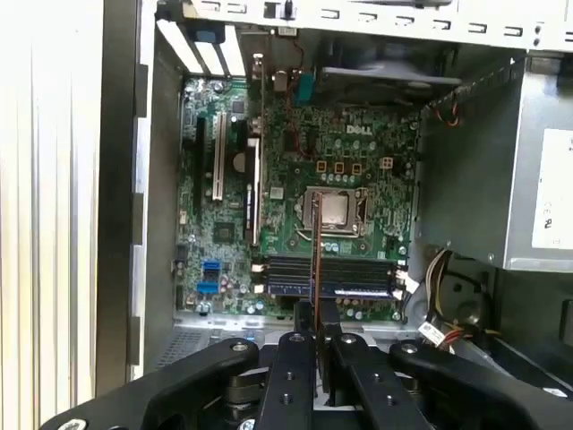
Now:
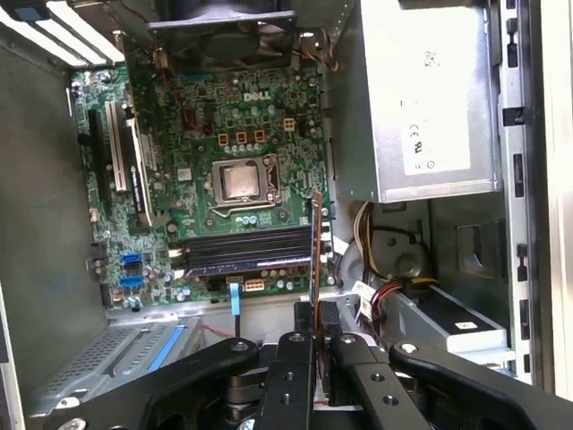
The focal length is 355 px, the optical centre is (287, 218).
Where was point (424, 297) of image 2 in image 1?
[495, 350]
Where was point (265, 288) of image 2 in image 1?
hidden
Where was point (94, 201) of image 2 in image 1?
[185, 204]
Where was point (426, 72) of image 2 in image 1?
[569, 156]
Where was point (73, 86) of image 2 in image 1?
[186, 91]
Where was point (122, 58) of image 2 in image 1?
[241, 74]
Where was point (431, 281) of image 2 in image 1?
[495, 334]
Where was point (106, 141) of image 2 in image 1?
[209, 150]
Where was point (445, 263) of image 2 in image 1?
[510, 319]
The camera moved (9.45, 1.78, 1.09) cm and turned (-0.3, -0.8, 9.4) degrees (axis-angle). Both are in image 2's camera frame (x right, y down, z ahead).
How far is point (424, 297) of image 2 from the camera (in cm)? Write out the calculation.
In image 1: (495, 350)
Lens distortion: small
Corrected for the turn = (495, 350) rotated by (0.3, 0.8, -9.4) degrees = (520, 313)
Parallax in x = 520 - 424 = 96 px
Pixels from centre = 520 - 287 = 233 px
Depth = (focal length · move right - pixels from centre · move ahead) / parallax = (355 · 9.45 - 233 · 1.09) / 96 = (3354.75 - 253.97) / 96 = 3100.78 / 96 = 32.3 cm
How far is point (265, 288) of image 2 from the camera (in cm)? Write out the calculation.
In image 1: hidden, so can't triangulate
Estimated depth ≈ 37.2 cm
